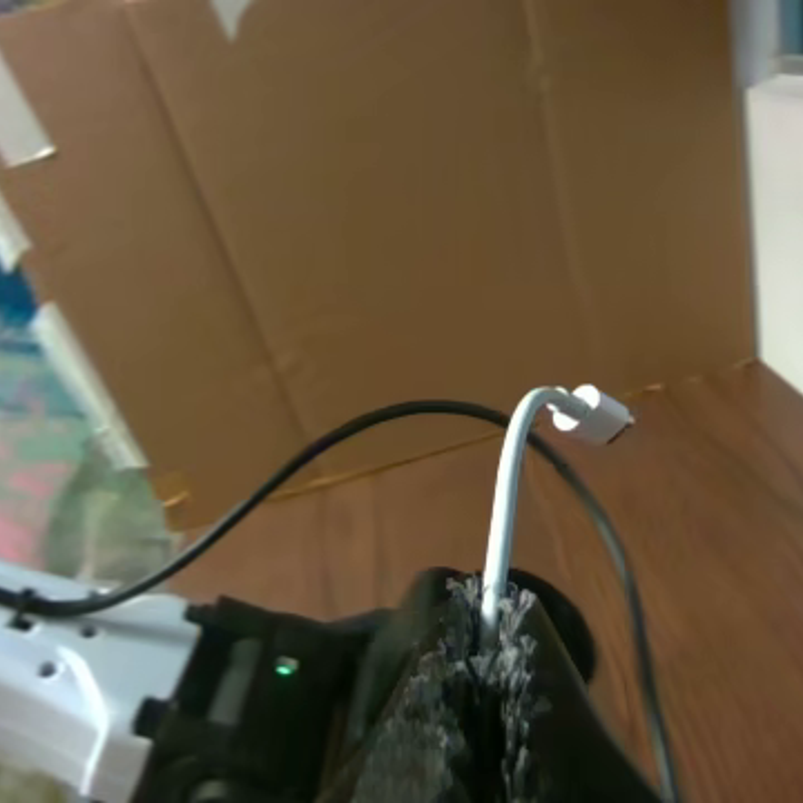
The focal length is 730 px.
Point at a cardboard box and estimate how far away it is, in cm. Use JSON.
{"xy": [380, 201], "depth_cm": 80.5}
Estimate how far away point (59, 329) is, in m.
0.82
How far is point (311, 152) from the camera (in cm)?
77.1
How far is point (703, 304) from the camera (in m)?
0.92
